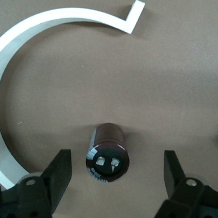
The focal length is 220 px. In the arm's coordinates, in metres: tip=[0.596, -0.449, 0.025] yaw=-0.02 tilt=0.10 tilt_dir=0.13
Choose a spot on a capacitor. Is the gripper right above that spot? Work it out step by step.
Capacitor: pixel (108, 159)
Going straight down, the gripper lands at: (117, 167)
Gap right in the image ≈ -0.006 m
Gap up in the image ≈ 0.013 m
Image right, in the arm's axes = (cos(yaw), sin(yaw)) = (cos(-0.02), sin(-0.02)) = (1.000, -0.020)
Image up, in the arm's axes = (-sin(yaw), cos(yaw)) = (0.020, 1.000)
Move = gap right × image right + gap up × image up = -0.006 × (1.000, -0.020) + 0.013 × (0.020, 1.000) = (-0.006, 0.013) m
New position = tip + move = (0.596, -0.449) + (-0.006, 0.013) = (0.590, -0.436) m
Length of the move = √((-0.006)² + 0.013²) = 0.014 m
Lined up (within 0.02 m)? 0.014 < 0.02, so yes
